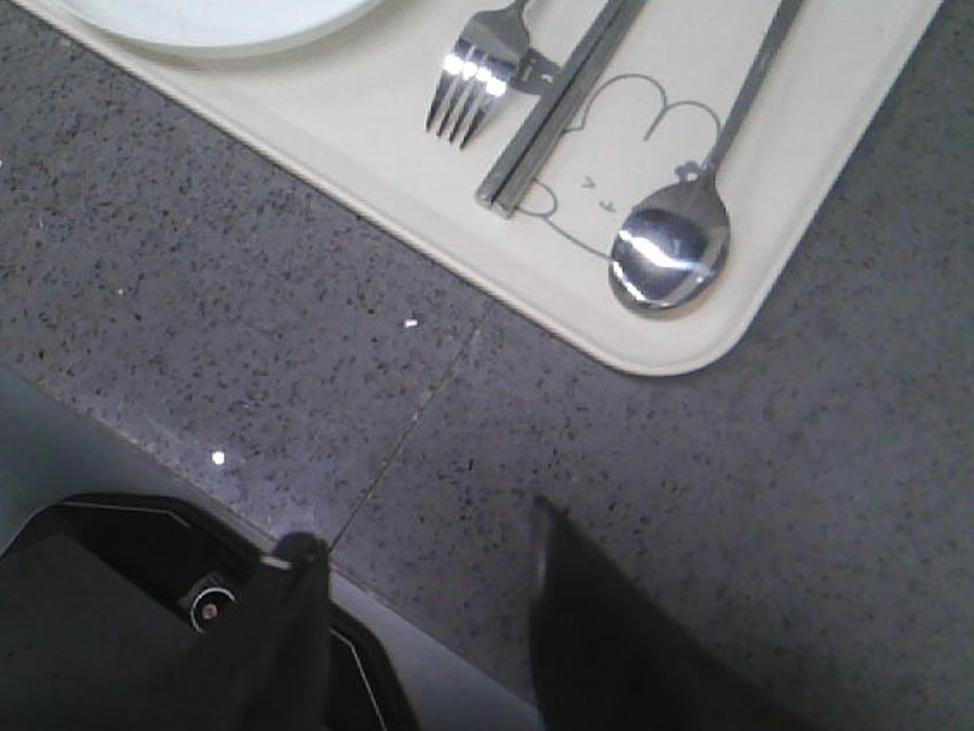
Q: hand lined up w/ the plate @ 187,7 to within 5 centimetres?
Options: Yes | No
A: No
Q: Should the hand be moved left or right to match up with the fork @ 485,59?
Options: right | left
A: right
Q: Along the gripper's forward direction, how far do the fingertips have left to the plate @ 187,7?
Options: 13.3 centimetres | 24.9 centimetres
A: 24.9 centimetres
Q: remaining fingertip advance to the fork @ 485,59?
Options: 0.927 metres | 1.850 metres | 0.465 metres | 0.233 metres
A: 0.233 metres
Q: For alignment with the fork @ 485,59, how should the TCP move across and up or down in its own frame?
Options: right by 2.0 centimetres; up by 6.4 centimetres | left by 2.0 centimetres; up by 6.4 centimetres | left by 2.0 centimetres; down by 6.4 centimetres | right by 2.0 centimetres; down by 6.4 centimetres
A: right by 2.0 centimetres; up by 6.4 centimetres
